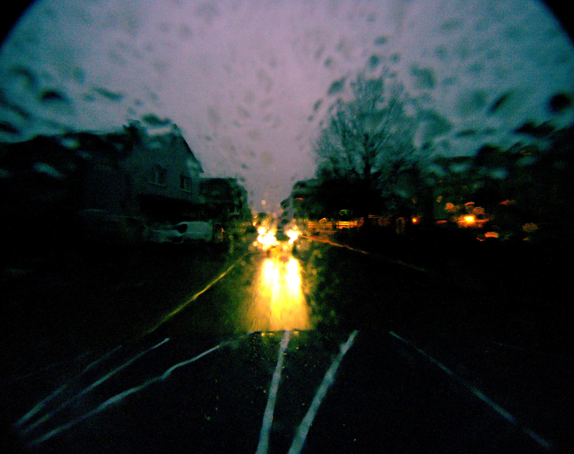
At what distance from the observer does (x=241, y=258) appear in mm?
10629

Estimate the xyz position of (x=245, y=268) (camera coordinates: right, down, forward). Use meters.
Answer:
(-1.78, 1.63, 8.32)

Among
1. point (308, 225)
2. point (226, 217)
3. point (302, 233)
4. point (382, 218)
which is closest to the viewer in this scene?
point (382, 218)

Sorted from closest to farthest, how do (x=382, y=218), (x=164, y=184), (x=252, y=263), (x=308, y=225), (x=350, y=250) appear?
(x=252, y=263), (x=350, y=250), (x=164, y=184), (x=382, y=218), (x=308, y=225)

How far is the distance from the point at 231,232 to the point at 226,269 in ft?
72.4

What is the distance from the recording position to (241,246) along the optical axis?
55.7 ft

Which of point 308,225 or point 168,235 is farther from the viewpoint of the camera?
point 308,225

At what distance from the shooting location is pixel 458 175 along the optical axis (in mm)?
31396

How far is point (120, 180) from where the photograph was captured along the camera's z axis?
12150 millimetres

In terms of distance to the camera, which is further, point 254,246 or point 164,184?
point 254,246

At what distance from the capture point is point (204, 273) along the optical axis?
280 inches

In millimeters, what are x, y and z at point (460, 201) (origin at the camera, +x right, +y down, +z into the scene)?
(26964, -4374, 31470)

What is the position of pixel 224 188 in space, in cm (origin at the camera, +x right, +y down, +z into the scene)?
(-938, -592, 2960)

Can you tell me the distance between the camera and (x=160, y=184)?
14.5 meters

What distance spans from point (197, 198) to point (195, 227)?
22.8 feet

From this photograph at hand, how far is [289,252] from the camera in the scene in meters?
12.3

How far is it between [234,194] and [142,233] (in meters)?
19.9

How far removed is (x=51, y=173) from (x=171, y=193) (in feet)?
24.0

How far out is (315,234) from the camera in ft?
80.4

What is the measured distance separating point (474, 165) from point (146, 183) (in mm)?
42131

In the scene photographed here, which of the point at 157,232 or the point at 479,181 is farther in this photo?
the point at 479,181

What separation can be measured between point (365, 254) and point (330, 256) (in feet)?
6.21

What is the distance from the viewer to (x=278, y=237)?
40.5 feet
